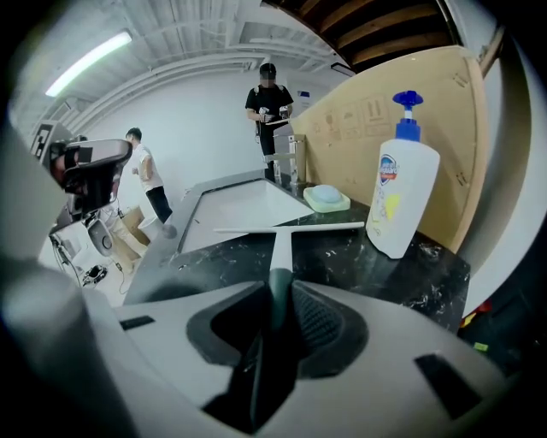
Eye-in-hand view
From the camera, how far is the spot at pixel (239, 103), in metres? roughly 1.787 metres
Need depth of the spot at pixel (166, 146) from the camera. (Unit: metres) roughly 1.640 metres
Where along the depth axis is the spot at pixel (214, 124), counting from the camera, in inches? roughly 71.3 inches
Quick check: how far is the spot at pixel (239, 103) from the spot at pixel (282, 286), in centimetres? roughly 275.5 centimetres
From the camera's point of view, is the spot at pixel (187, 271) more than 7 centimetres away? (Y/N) Y
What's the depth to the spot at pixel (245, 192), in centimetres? roughly 48.7 centimetres
